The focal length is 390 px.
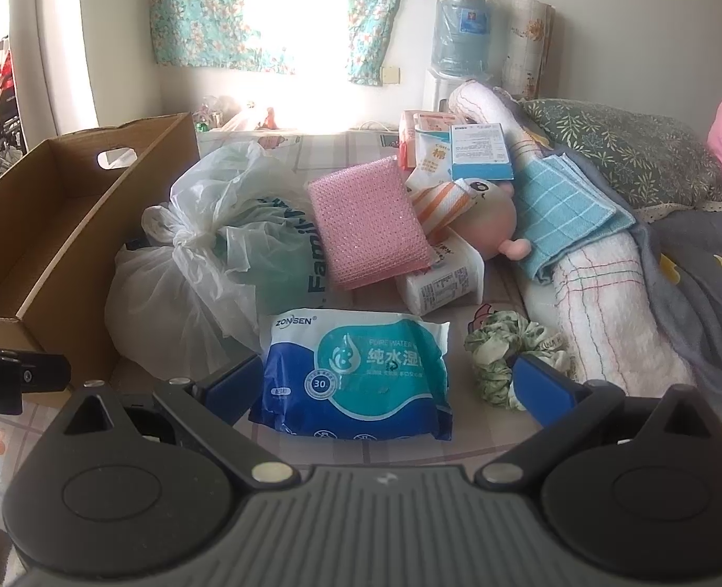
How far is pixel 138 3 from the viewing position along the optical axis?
4.280 feet

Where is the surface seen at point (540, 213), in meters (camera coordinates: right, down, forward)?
(0.190, -0.084, 0.381)

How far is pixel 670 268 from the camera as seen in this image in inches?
12.85

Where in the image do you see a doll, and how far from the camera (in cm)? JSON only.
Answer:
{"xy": [476, 213], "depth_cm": 35.5}

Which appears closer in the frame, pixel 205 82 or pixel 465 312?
pixel 465 312

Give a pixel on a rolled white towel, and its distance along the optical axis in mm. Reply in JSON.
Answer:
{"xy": [602, 302], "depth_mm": 284}

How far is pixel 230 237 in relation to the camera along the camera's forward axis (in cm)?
28.7

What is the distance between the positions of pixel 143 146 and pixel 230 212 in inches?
12.16

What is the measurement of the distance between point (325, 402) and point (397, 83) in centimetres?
190.1

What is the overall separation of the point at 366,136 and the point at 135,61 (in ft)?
5.32

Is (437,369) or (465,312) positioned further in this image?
(465,312)

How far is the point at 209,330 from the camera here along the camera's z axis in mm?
285

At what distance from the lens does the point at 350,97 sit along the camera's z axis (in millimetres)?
1823

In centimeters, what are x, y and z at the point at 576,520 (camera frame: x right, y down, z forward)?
(3.0, 3.3, 4.3)

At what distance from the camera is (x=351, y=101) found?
1839 mm

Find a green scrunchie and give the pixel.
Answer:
[507,356]

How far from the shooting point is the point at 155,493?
0.162 ft

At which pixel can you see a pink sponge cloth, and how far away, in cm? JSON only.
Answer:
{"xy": [366, 218], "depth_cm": 32.4}

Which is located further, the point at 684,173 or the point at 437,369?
the point at 684,173

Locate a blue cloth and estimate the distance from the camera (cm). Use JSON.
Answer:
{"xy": [560, 203], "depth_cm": 36.7}

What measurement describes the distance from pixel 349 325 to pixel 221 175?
0.573 feet

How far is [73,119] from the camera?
1269 mm
